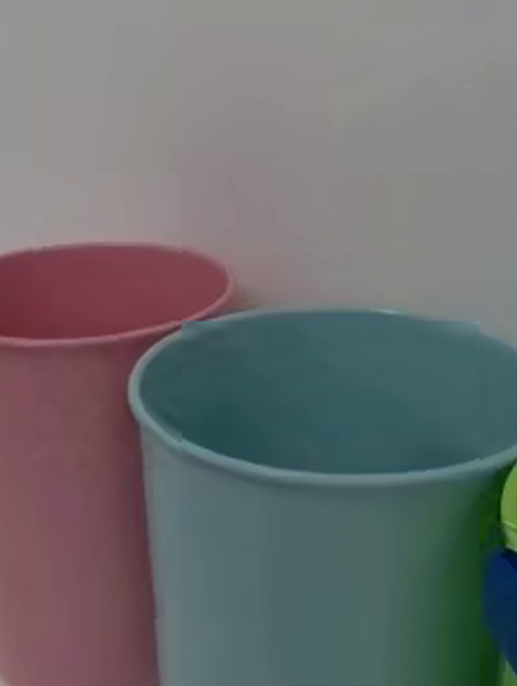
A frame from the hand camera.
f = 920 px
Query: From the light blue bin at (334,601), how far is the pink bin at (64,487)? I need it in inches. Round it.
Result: 7 inches
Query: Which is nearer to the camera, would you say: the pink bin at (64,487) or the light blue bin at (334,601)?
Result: the light blue bin
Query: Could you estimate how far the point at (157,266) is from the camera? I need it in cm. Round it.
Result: 54 centimetres
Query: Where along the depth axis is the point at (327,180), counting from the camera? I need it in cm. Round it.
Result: 47 centimetres
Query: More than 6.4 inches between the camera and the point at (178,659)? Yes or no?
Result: yes
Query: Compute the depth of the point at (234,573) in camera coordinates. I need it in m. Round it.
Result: 0.32 metres
